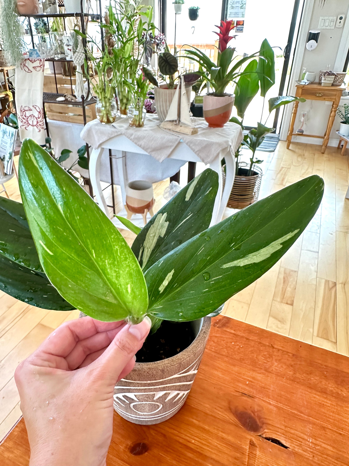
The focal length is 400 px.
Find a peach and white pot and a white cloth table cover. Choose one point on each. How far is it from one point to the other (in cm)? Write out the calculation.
Peach and white pot: at (218, 110), depth ≈ 199.0 cm
White cloth table cover: at (167, 139), depth ≈ 196.9 cm
Gap in the image plane ≈ 29.1 cm
Depth gap = 199.0 - 196.9 = 2.1 cm
Total distance = √(gap in the image plane² + depth gap²) = √(29.1² + 2.1²) = 29.2 cm
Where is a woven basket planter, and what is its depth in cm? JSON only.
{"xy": [245, 187], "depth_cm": 254.1}
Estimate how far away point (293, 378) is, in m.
0.948
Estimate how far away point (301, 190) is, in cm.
75.3
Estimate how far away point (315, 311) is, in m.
1.865
